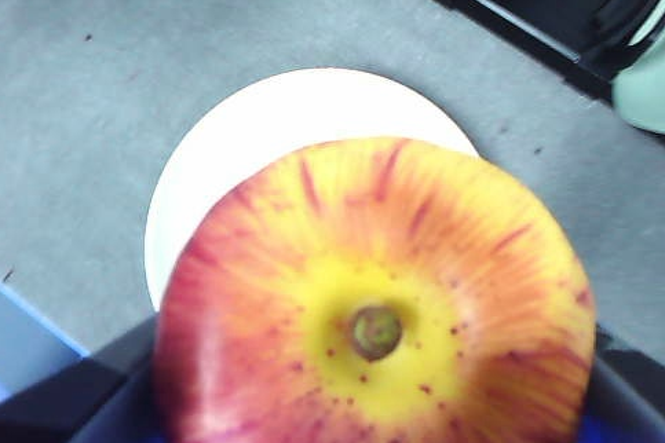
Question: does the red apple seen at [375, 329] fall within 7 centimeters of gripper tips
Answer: Yes

